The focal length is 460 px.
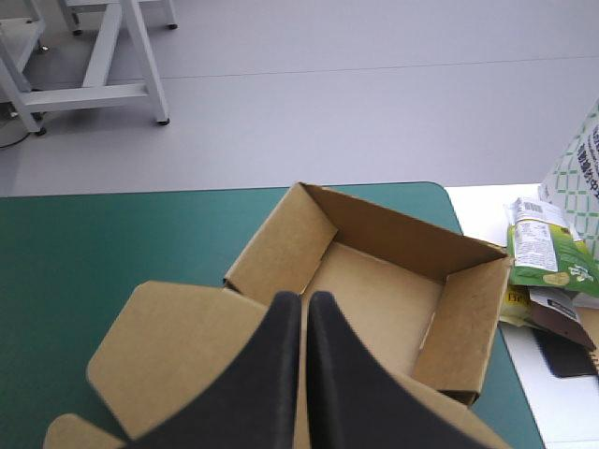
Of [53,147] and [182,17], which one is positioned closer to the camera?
[53,147]

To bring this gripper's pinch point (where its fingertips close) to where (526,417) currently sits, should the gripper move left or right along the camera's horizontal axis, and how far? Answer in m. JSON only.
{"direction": "right", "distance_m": 0.257}

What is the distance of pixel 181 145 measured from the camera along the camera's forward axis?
2.086m

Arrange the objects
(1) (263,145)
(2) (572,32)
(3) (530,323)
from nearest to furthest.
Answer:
(3) (530,323) < (1) (263,145) < (2) (572,32)

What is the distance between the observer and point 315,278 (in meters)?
0.654

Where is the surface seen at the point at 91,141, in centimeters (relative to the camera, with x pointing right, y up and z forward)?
(-94.4, 27.9, 212.1)

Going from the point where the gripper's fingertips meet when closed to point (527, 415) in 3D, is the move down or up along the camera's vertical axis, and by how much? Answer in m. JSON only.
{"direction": "down", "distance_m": 0.209}

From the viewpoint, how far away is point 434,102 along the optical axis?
224.3 centimetres

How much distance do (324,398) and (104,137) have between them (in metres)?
2.275

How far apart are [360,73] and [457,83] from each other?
48.8 centimetres

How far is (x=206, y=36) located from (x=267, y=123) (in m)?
0.941

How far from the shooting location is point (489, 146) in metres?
2.013

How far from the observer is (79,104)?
2.187 m

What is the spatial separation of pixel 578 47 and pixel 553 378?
2573mm

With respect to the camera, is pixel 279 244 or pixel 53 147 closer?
pixel 279 244

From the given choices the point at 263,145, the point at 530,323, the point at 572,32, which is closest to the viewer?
the point at 530,323

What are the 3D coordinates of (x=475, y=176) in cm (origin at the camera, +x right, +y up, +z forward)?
(72.1, 10.8, 188.9)

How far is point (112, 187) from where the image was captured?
6.279 feet

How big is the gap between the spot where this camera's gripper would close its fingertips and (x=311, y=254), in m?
0.546

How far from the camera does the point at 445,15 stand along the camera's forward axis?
285.3cm

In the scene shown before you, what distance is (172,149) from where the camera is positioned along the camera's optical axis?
2.067m

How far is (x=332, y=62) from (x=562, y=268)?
212.2 centimetres

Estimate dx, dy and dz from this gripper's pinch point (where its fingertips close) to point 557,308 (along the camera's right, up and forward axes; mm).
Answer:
(319, -98, 456)

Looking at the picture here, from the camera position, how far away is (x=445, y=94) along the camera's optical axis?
229.0 cm

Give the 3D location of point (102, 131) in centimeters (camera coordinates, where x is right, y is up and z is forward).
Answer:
(-91.4, 33.4, 217.2)

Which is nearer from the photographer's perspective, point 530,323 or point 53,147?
point 530,323

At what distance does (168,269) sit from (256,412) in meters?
0.633
